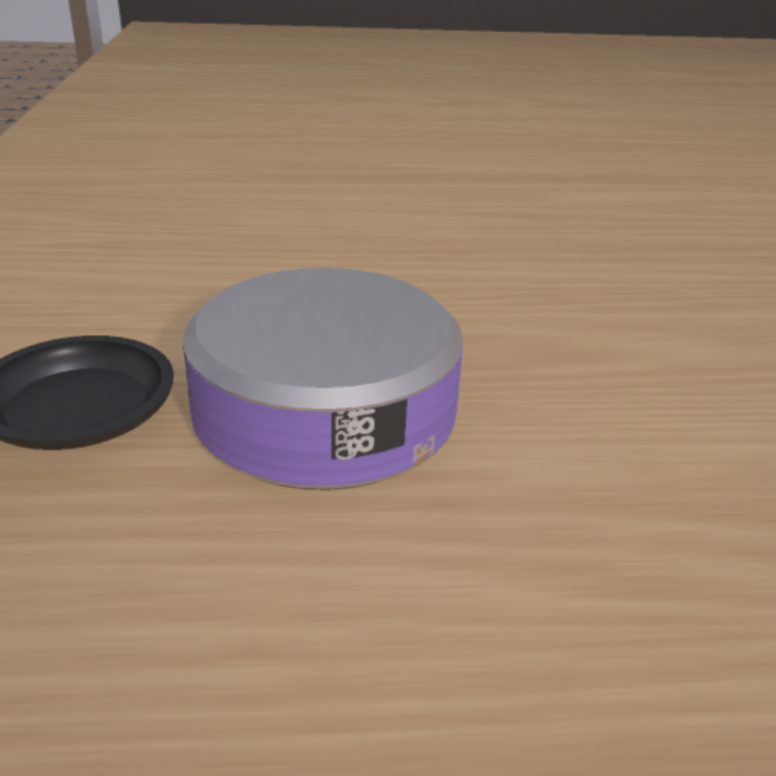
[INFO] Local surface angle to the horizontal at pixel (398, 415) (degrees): 90
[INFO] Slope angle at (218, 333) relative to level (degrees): 0
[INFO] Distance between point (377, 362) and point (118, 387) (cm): 9.7
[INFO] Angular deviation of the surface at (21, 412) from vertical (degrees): 90
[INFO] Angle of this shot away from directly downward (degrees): 58
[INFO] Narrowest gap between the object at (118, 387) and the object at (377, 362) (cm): 0.6
